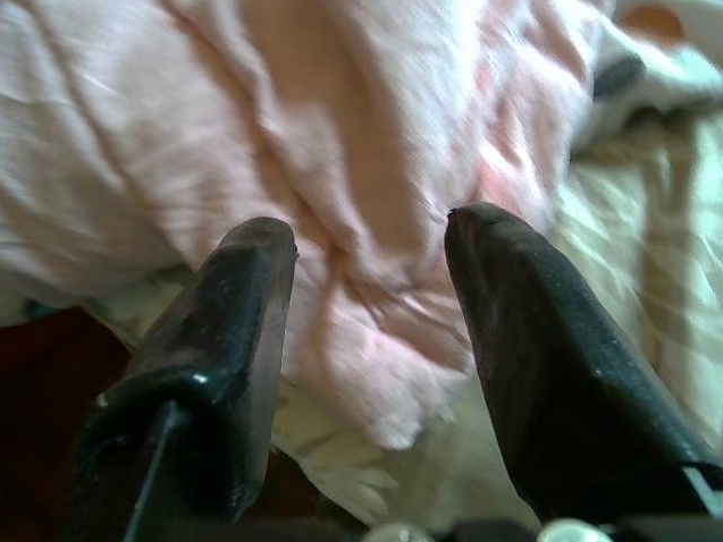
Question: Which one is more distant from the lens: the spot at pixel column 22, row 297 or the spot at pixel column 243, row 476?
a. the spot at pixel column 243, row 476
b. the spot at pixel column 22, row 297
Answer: b. the spot at pixel column 22, row 297

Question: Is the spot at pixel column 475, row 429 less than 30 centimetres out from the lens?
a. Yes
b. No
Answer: a. Yes

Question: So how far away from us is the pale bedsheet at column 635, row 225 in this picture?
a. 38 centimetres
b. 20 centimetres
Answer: b. 20 centimetres

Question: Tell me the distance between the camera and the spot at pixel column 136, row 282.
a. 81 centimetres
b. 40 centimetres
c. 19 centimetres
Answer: c. 19 centimetres

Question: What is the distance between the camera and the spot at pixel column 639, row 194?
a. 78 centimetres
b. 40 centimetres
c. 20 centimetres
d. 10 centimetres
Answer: c. 20 centimetres

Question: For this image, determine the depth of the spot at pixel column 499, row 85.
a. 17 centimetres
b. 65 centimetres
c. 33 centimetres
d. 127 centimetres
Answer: a. 17 centimetres

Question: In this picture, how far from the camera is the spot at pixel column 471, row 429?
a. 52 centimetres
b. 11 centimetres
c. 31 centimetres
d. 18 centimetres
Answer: d. 18 centimetres

